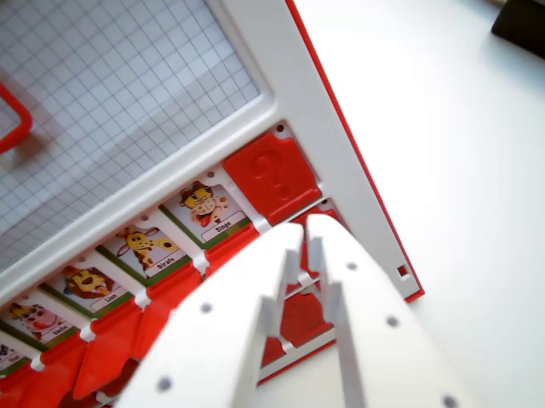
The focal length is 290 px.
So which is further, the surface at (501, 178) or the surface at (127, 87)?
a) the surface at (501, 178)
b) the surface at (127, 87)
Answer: a) the surface at (501, 178)
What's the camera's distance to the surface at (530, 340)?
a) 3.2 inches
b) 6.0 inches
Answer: b) 6.0 inches
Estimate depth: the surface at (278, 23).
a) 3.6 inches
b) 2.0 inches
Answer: a) 3.6 inches
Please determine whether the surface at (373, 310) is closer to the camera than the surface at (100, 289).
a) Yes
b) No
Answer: a) Yes
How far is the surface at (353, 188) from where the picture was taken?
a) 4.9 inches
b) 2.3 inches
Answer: a) 4.9 inches
